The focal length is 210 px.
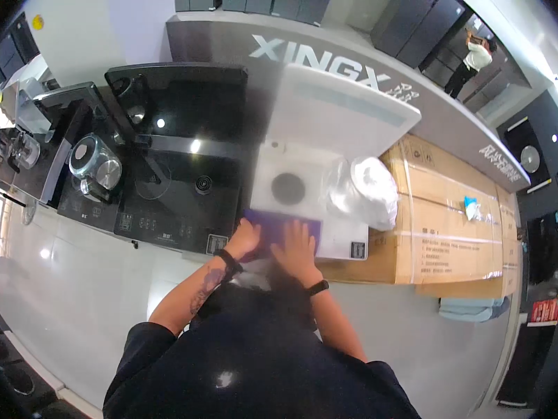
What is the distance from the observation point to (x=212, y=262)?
0.438 metres

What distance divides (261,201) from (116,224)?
0.465 meters

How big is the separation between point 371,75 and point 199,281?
0.768 m

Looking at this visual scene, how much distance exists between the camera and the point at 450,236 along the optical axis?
65.4 centimetres

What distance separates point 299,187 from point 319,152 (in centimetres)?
12.5

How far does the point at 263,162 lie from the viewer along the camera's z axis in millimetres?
622

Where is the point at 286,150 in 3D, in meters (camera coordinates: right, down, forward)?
(0.023, -0.175, 0.624)

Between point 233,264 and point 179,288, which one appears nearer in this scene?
point 179,288

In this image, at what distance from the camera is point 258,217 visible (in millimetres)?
603

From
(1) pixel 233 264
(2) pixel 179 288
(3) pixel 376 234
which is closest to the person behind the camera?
(2) pixel 179 288

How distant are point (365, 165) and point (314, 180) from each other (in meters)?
0.188

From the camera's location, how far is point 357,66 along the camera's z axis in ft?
1.780

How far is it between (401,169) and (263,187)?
1.700 feet

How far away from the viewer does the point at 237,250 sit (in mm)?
493

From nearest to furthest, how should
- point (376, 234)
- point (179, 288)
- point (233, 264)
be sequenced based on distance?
point (179, 288)
point (233, 264)
point (376, 234)

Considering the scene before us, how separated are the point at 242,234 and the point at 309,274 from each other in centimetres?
19.3

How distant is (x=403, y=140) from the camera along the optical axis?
2.424ft

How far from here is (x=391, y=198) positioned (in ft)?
1.469

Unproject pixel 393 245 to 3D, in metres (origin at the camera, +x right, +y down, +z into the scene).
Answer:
(0.383, 0.122, 0.640)

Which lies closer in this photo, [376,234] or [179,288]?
[179,288]

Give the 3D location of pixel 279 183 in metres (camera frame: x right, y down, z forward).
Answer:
(0.002, -0.077, 0.634)

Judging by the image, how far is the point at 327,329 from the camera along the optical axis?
0.435 meters
